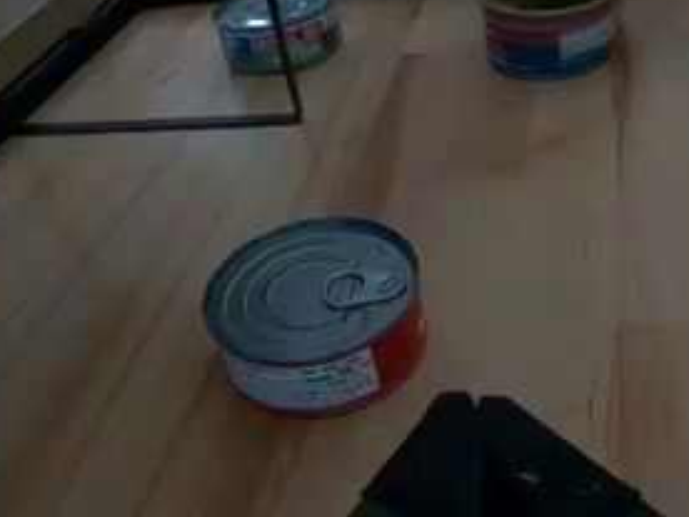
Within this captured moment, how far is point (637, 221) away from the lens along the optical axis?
362 millimetres

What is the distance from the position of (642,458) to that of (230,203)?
10.03 inches

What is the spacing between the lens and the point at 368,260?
12.70 inches

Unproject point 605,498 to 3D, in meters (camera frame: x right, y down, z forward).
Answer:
(0.024, 0.022, 0.072)

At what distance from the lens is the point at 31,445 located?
320mm

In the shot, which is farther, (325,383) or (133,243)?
(133,243)

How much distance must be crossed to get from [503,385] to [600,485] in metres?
0.228

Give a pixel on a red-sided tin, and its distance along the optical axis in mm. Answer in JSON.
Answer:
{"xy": [320, 315], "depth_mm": 304}

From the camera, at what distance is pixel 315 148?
466 millimetres

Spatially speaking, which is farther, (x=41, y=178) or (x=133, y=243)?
(x=41, y=178)

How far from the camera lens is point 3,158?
0.524 metres

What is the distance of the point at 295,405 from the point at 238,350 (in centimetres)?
3.0

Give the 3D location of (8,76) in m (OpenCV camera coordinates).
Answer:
(-0.103, -0.056, 0.261)

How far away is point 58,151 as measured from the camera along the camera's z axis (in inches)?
20.40

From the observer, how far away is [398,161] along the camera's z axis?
44.1 cm

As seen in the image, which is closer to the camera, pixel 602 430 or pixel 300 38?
pixel 602 430

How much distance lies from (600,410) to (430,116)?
239 millimetres

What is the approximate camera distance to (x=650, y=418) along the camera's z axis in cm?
27.4
